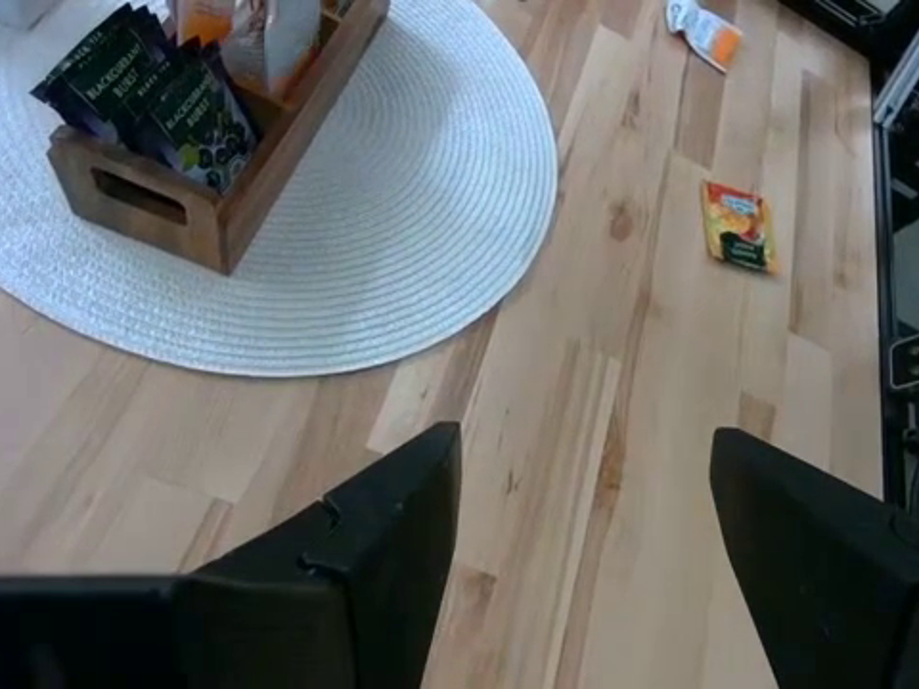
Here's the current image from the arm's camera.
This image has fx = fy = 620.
Horizontal alignment with the brown wooden tray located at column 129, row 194 requires moving which way, left or right?
left
how far in front of the tool tip is the brown wooden tray, along the approach
Report lengths in centimetres.
19.5
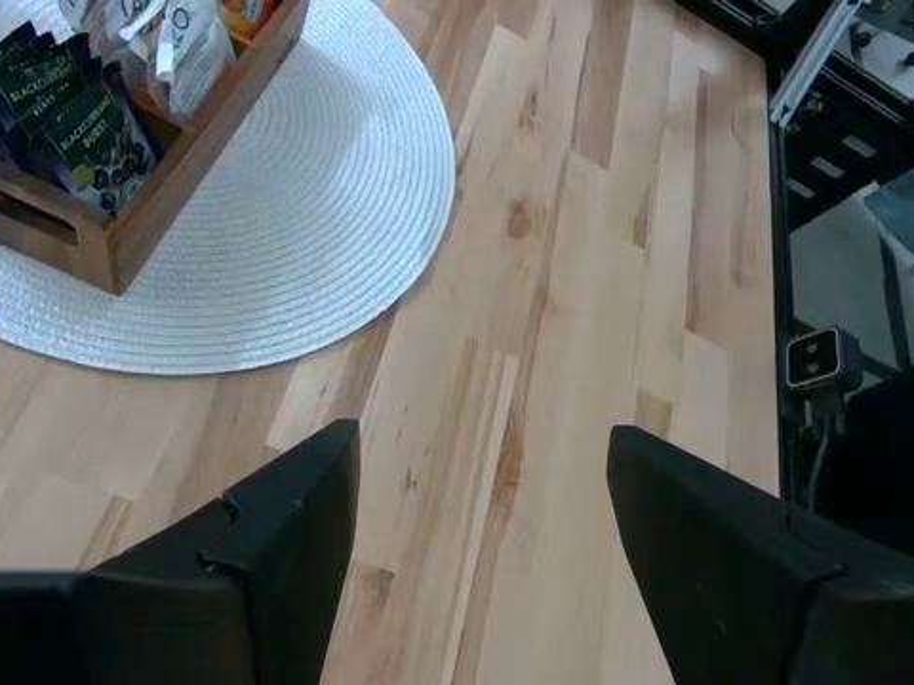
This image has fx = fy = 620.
Horizontal alignment with the white Tazo sachet located at column 195, row 54 requires moving which way, left or right?
left
how far in front of the tool tip is the white Tazo sachet located at column 195, row 54, along the approach
Report lengths in centimetres.
25.8
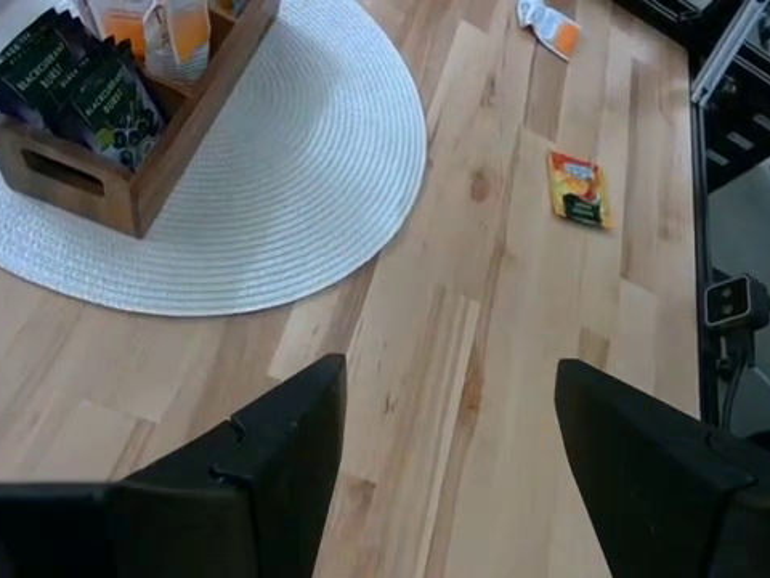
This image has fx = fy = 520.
Horizontal alignment with the wooden tray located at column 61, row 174 requires moving which way, left or right?
left
how far in front of the tool tip is the wooden tray, along the approach
Report lengths in centimetres.
19.8
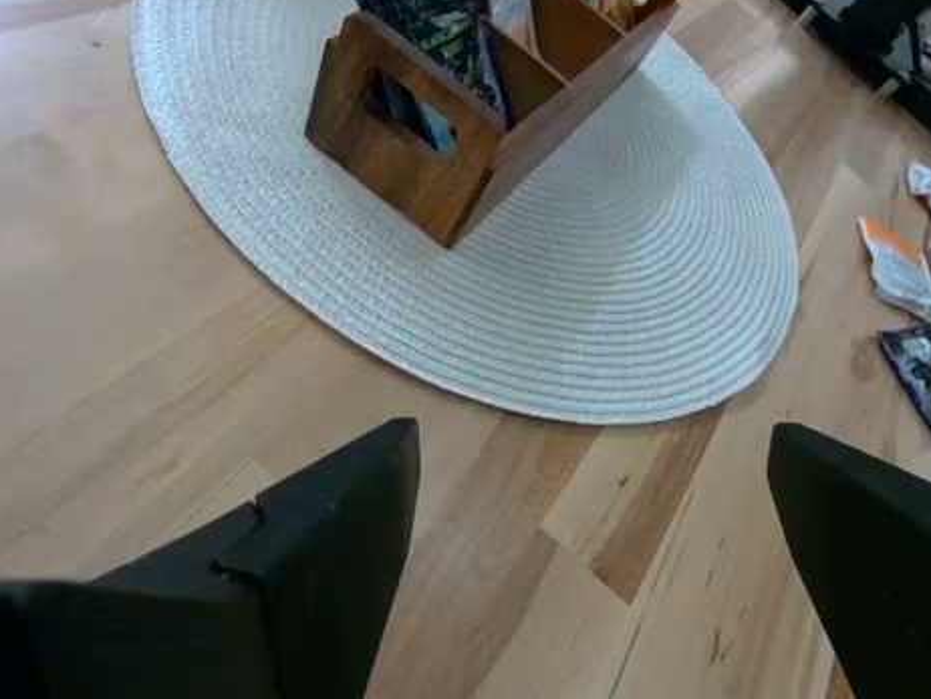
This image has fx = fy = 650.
Horizontal alignment with the wooden tray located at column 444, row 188 requires moving which way, left or right?
left
how far in front of the tool tip is the dark sachet located at column 921, row 365, along the approach
Report lengths in centimetres.
28.2
